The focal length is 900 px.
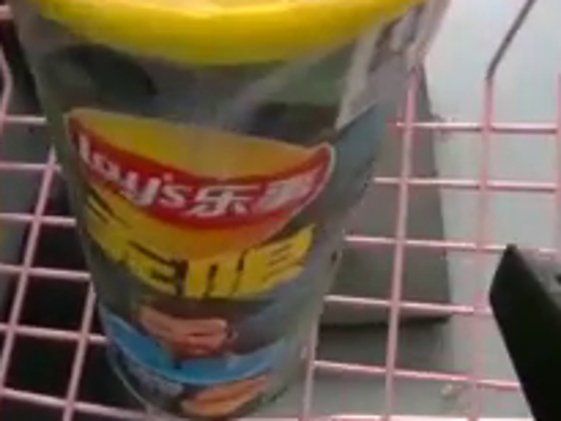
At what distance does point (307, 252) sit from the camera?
0.179 meters

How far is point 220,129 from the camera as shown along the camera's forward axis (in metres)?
0.127

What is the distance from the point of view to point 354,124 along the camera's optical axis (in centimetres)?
14.0

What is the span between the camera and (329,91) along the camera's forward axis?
124 millimetres

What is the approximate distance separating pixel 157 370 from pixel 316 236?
0.270 feet

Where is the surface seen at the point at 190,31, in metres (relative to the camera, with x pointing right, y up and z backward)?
(-0.011, 0.020, -0.107)

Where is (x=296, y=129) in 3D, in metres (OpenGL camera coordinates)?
(0.002, 0.011, -0.131)

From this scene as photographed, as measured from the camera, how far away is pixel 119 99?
123 millimetres

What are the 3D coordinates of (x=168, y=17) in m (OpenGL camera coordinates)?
(-0.013, 0.022, -0.106)

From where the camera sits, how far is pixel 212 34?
10.7 cm

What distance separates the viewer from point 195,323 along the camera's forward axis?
0.654 ft

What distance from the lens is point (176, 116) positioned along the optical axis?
0.405 feet

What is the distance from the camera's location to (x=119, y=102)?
4.88 inches

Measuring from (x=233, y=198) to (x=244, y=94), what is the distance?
0.099ft
